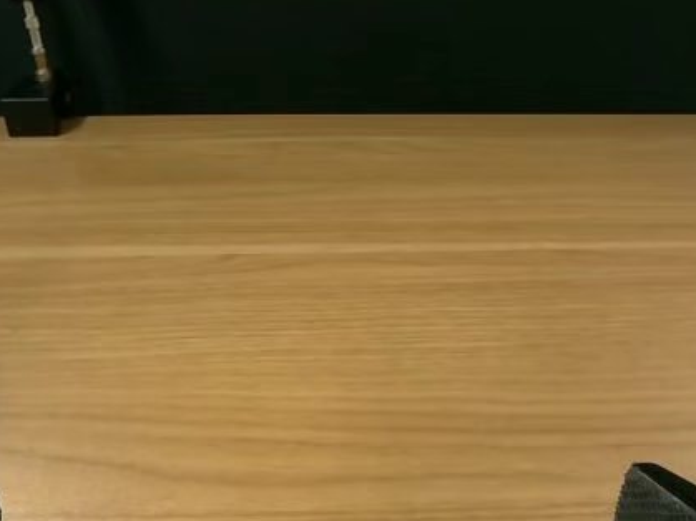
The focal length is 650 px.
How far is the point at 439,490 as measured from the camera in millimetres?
272

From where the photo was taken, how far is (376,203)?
0.471 meters

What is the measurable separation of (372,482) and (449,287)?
14.9 cm

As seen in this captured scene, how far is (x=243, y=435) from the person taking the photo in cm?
29.0

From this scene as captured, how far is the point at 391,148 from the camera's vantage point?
54.9cm

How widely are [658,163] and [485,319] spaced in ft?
0.896

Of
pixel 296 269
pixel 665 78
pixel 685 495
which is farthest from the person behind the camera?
pixel 665 78

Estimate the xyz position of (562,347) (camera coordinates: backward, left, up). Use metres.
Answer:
(-0.350, -0.113, -0.046)

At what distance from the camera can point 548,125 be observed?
604mm

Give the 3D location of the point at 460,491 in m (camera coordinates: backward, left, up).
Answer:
(-0.272, -0.047, -0.097)

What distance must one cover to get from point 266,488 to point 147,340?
115mm

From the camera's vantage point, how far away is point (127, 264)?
0.396 metres

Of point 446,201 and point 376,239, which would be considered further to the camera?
point 446,201

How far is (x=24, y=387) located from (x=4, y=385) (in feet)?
0.035

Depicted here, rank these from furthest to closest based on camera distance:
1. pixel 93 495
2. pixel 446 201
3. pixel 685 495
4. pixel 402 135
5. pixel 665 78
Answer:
pixel 665 78, pixel 402 135, pixel 446 201, pixel 93 495, pixel 685 495

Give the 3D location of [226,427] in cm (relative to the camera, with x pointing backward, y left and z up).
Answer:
(-29.4, 5.6, -7.7)

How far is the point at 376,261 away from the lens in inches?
16.17

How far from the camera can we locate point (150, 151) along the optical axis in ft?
1.742

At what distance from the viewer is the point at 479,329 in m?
0.360

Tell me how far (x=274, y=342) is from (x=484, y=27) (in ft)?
1.583

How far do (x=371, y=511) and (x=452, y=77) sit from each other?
55.2 cm

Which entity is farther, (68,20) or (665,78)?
(665,78)

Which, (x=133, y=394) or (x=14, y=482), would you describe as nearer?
(x=14, y=482)
